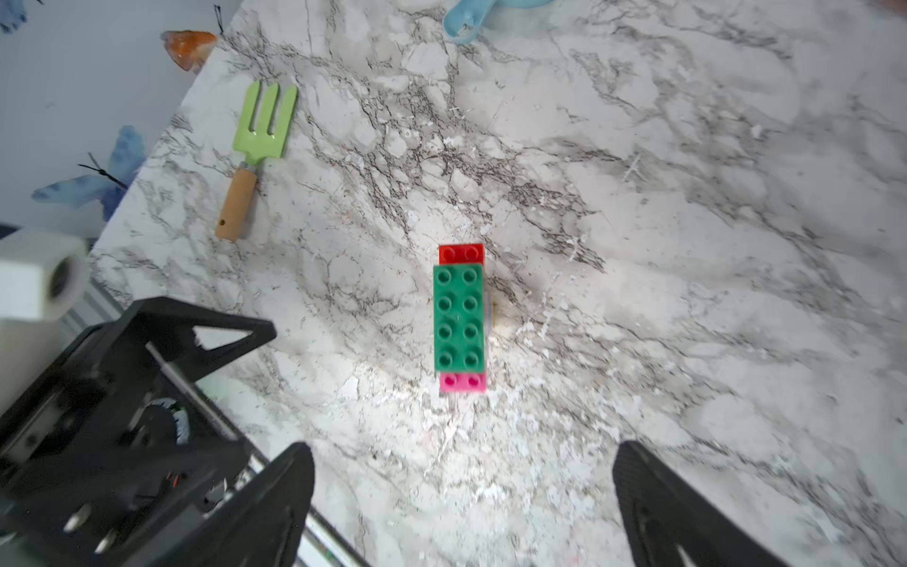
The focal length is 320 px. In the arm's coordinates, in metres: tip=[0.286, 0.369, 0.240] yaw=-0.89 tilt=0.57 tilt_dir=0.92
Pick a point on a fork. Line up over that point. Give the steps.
Fork: at (260, 128)
Going straight down, the gripper lands at: (484, 381)
Offset right in the picture: about -0.280 m
Offset up in the picture: about 0.250 m
Picture right, in the arm's axes = (cos(yaw), sin(yaw)) = (cos(-0.89), sin(-0.89)) = (0.629, -0.777)
Picture up, in the arm's axes = (-sin(yaw), cos(yaw)) = (0.777, 0.629)
Move = offset right * picture right + offset up * picture up = -0.280 * (0.629, -0.777) + 0.250 * (0.777, 0.629) = (0.018, 0.375) m
New position = tip + move = (0.286, 0.369) + (0.018, 0.375) = (0.304, 0.744) m
Length of the move = sqrt(0.018^2 + 0.375^2) = 0.375 m
Already lined up (within 0.02 m)? 0.375 >= 0.02, so no
